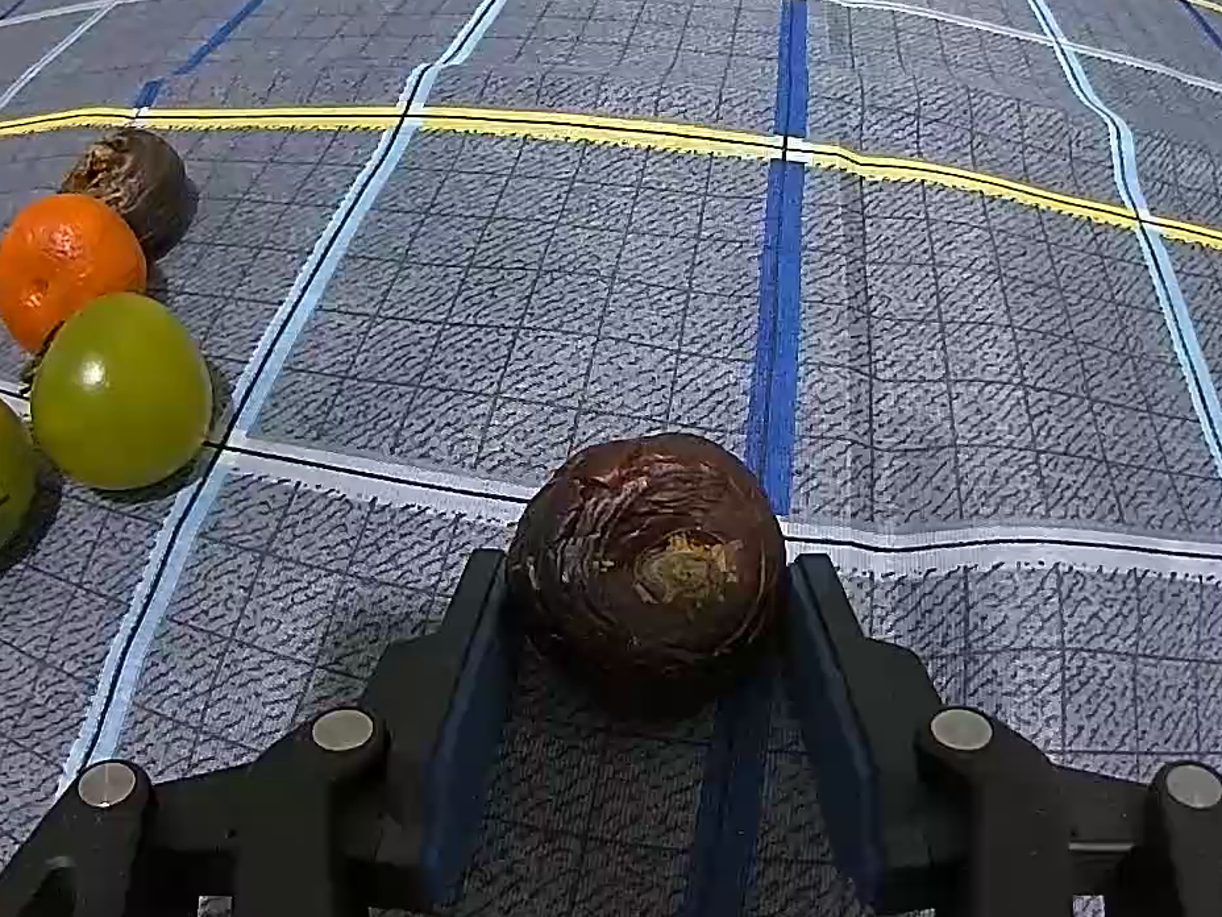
[request] i need the depth for the orange at pixel 70,252
[A] 6.6 centimetres
[B] 13.8 centimetres
[reply] [B]
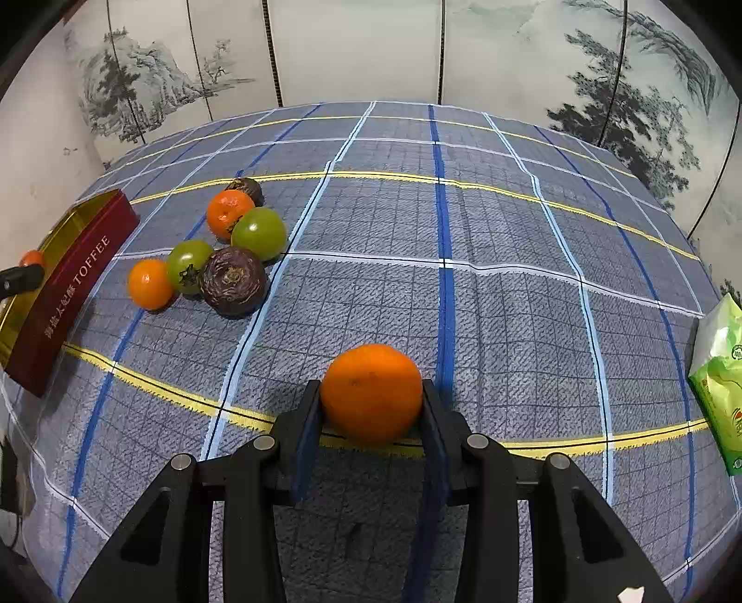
[request] i need the depth for the orange at pixel 372,386
[A] 5.1 centimetres
[B] 9.5 centimetres
[reply] [B]
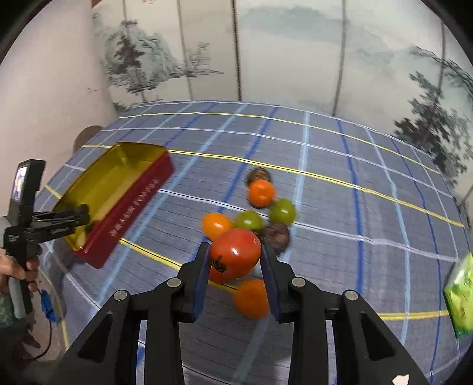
[request] i need the depth for the red tomato at pixel 235,251
[A] 5.6 centimetres
[B] 19.3 centimetres
[C] 10.4 centimetres
[reply] [C]
